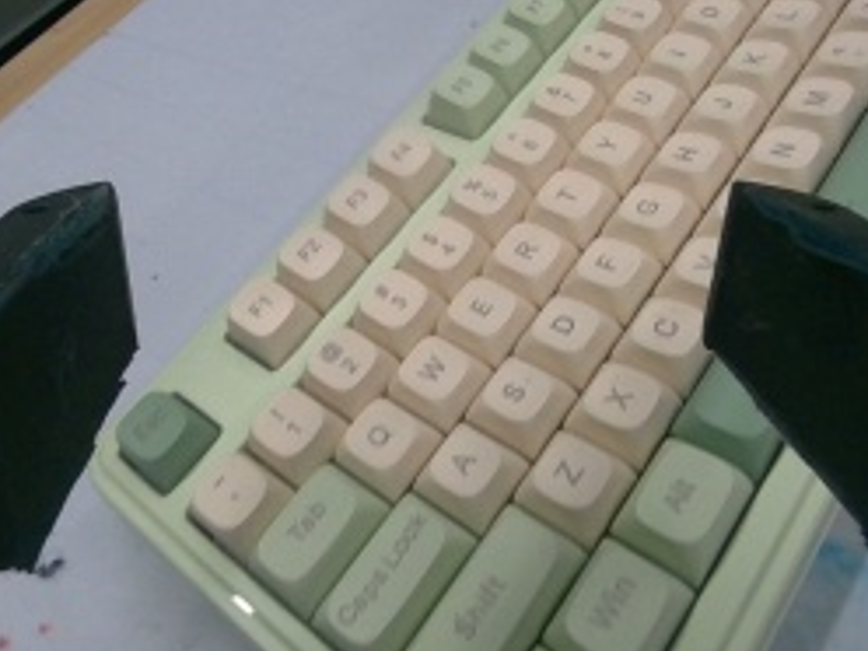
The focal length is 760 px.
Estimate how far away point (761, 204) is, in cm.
9.3
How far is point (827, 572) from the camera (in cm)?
14.8
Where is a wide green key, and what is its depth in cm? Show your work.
Pixel: (481, 628)
Edge pixels: (446, 592), (529, 650)
Apparent span = sqrt((529 - 446)^2 + (650 - 592)^2) = 101 px
Physical span: about 1.7 cm
Depth = focal length * physical span / apparent span = 760 * 1.7 / 101 = 12.8 cm
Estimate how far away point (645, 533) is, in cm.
13.6
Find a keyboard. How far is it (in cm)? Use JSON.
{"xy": [446, 460], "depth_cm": 15.5}
